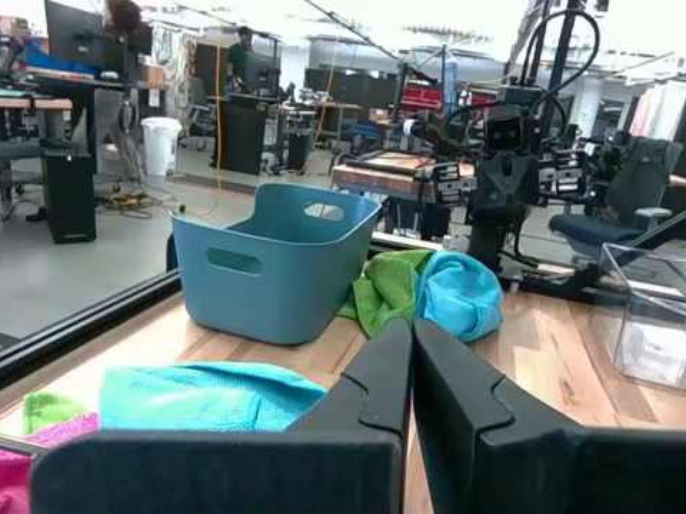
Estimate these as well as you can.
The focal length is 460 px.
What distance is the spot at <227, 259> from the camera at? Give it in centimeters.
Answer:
The camera is 47.3 centimeters from the spot at <227, 259>.
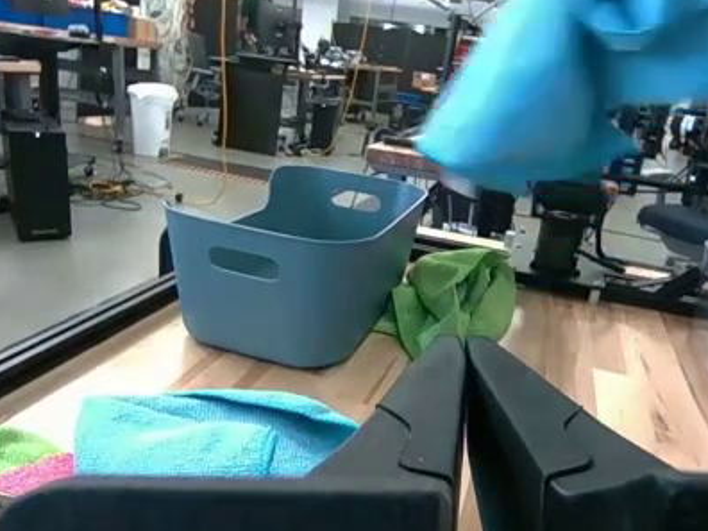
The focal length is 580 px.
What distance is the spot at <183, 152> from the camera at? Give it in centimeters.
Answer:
The camera is 569.6 centimeters from the spot at <183, 152>.
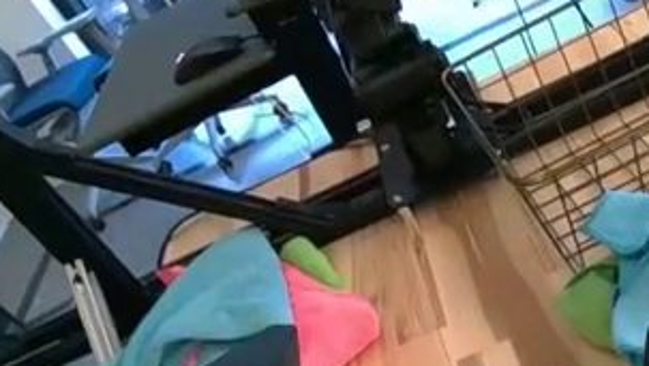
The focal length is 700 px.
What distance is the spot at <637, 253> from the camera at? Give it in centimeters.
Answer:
The camera is 42.1 centimeters from the spot at <637, 253>.
